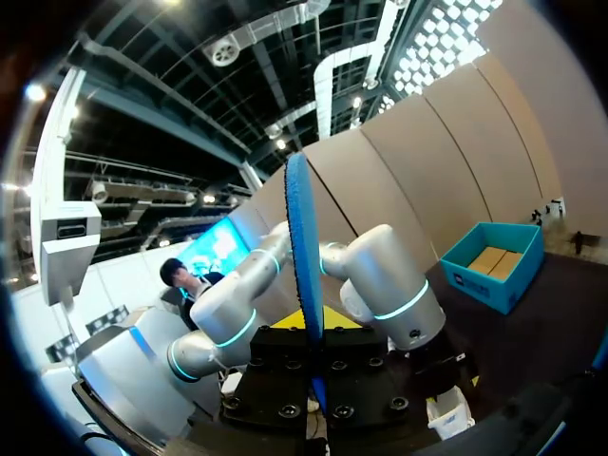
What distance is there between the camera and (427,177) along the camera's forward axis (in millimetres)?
1713

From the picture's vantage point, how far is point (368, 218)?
1.725 metres

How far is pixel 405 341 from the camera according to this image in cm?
24.3

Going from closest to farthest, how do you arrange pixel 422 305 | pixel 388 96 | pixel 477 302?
pixel 422 305
pixel 477 302
pixel 388 96

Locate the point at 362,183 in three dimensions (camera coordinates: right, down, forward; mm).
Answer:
(411, -453, 1747)

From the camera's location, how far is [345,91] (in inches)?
201.17

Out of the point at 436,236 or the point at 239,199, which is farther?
the point at 239,199

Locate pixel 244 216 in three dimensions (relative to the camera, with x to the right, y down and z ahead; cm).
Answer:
(-79.6, -19.3, 209.5)

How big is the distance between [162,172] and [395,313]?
5704mm

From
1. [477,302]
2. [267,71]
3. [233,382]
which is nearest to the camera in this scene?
[477,302]

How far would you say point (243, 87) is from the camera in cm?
366.1

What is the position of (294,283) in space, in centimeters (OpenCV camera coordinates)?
(-25.1, 54.2, 212.3)

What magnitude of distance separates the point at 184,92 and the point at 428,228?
5.108 meters

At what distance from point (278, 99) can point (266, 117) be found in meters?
0.928

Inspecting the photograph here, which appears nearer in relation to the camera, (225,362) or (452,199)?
(225,362)

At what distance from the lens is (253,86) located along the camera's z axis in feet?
12.391

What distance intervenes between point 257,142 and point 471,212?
636.8 centimetres

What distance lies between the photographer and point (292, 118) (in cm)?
515.2

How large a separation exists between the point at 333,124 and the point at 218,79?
4.335 m

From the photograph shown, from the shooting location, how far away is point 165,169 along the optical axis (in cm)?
396.6

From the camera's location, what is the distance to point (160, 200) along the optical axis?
431.8 cm

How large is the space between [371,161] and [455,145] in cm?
91.6

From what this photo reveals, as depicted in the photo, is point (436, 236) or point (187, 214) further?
point (187, 214)
